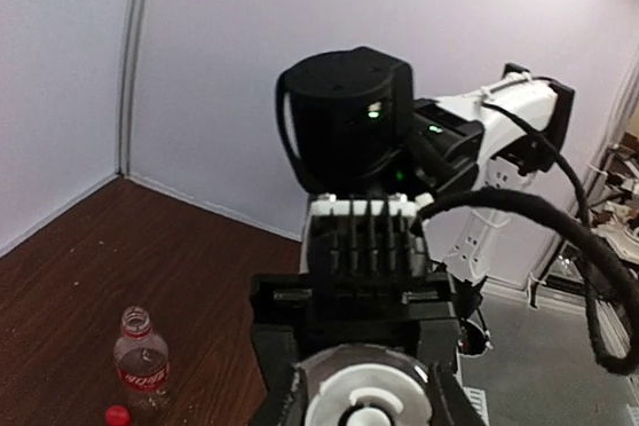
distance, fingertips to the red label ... 36.5 cm
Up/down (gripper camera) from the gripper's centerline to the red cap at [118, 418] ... Down
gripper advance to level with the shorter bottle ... 15.9 cm
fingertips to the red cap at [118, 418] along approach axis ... 11.8 cm
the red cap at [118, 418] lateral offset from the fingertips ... 28.0 cm left
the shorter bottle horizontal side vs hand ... Left
